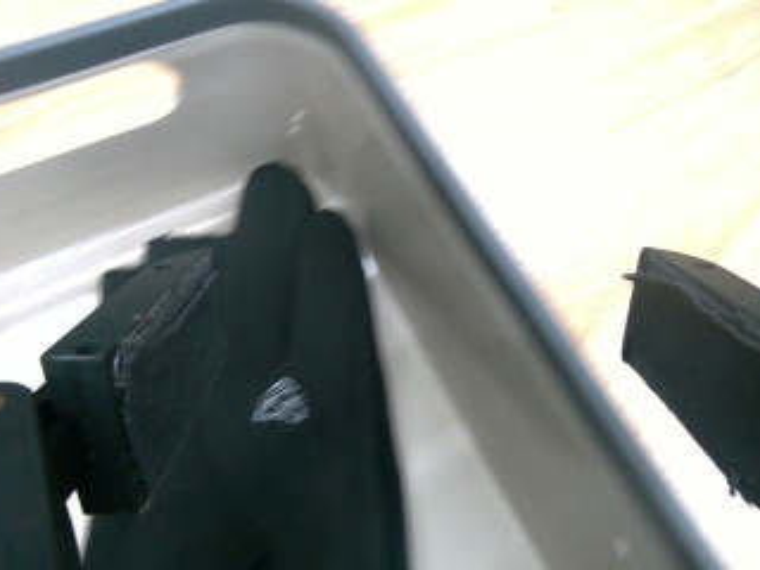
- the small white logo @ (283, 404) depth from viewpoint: 19.0 cm
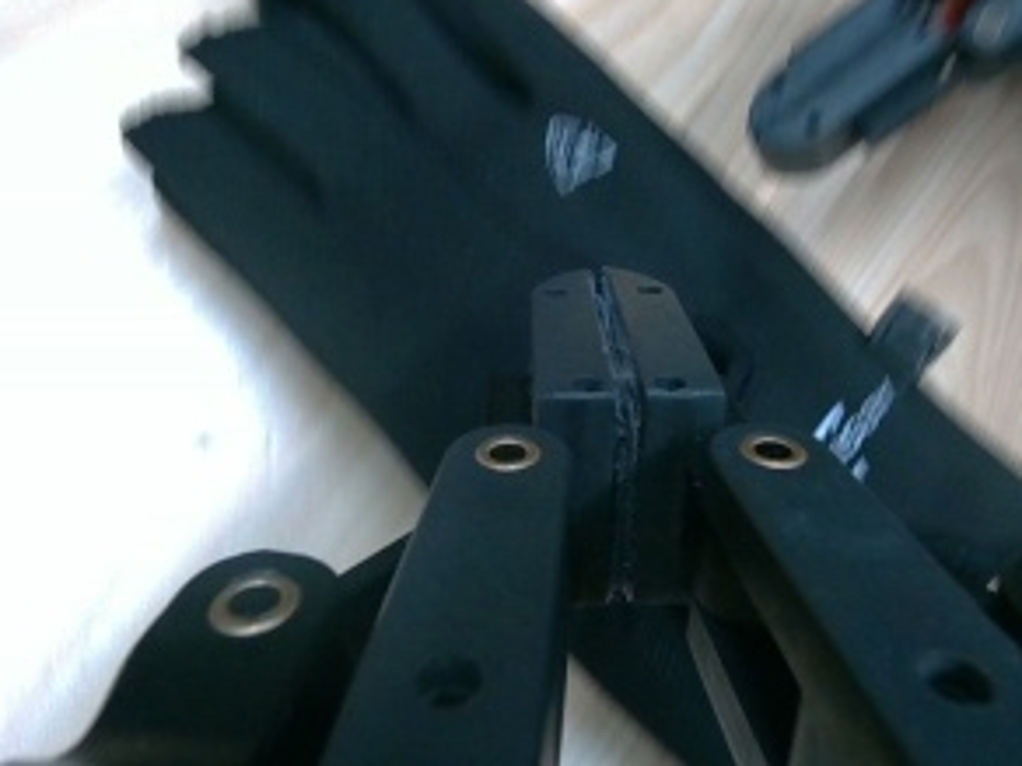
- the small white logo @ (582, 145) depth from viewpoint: 17.9 cm
